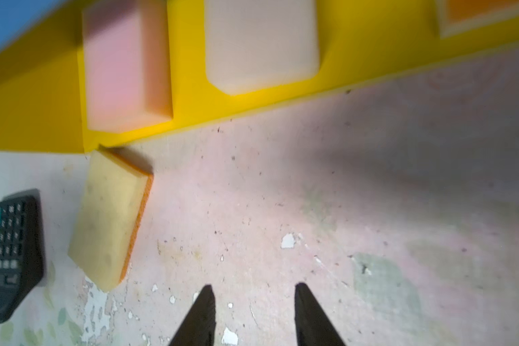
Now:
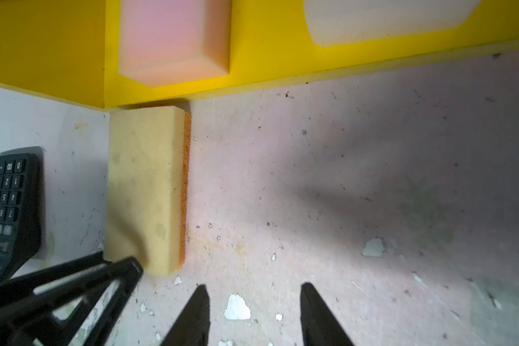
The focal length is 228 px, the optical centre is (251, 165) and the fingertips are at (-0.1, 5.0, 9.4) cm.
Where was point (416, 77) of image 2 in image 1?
[301, 111]
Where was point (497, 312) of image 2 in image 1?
[369, 278]
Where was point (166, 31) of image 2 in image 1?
[118, 95]
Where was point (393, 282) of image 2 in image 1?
[303, 265]
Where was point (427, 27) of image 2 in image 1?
[294, 79]
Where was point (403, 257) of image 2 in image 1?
[307, 246]
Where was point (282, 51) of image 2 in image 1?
[207, 100]
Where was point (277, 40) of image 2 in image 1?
[203, 91]
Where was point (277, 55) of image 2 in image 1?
[204, 103]
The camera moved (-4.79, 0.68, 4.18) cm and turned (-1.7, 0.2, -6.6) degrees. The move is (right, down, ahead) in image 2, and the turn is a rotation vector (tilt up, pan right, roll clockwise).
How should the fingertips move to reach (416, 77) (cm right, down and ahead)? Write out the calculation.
In image 1: (301, 111)
Lens distortion: small
With the camera's turn undone = (301, 111) rotated by (1.7, -0.2, 6.6) degrees = (307, 110)
Parallax in x = 307 - 416 = -109 px
Pixels from centre = 307 - 251 = 56 px
Depth = (focal length × move right - pixels from centre × move ahead) / parallax = (228 × (-4.79) - 56 × 4.18) / (-109) = (-1092.12 - 234.08) / (-109) = -1326.2 / (-109) = 12.2 cm
Right of the camera ≈ 8.9 cm
Down from the camera ≈ -4.4 cm
Offset = (right, down, depth) - fingertips = (8.9, -4.4, 12.2) - (-0.1, 5.0, 9.4) = (9.0, -9.4, 2.8) cm
Would closing now pinch that exact spot? no
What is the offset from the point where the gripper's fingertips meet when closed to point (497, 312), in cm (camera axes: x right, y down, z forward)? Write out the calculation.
In image 1: (369, 278)
Lens distortion: small
With the camera's turn undone = (369, 278) rotated by (1.7, -0.2, 6.6) degrees = (353, 282)
Parallax in x = 353 - 497 = -144 px
Pixels from centre = 353 - 251 = 102 px
Depth = (focal length × move right - pixels from centre × move ahead) / parallax = (228 × (-4.79) - 102 × 4.18) / (-144) = (-1092.12 - 426.36) / (-144) = -1518.48 / (-144) = 10.5 cm
Right of the camera ≈ 11.4 cm
Down from the camera ≈ 6.4 cm
Offset = (right, down, depth) - fingertips = (11.4, 6.4, 10.5) - (-0.1, 5.0, 9.4) = (11.5, 1.4, 1.1) cm
Would closing now pinch that exact spot? no
